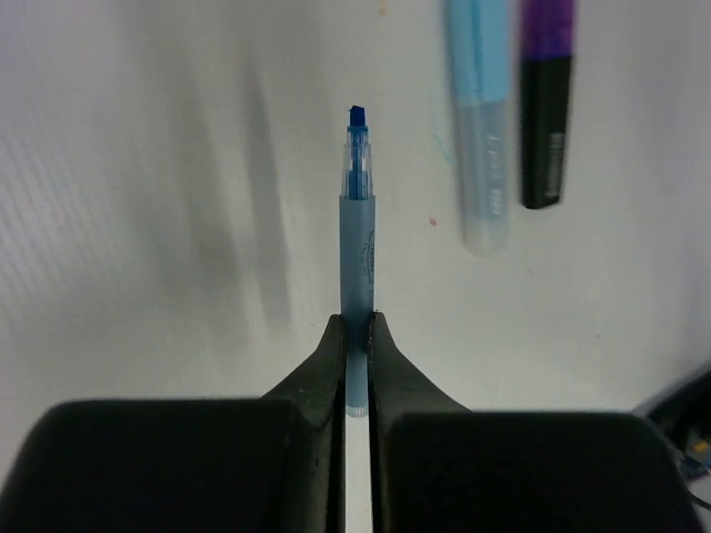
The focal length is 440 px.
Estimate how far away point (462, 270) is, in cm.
23.7
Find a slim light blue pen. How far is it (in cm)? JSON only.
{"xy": [357, 193], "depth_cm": 12.7}
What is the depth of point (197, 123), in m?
0.155
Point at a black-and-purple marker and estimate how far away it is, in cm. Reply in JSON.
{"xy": [547, 63], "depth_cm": 20.7}
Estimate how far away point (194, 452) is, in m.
0.032
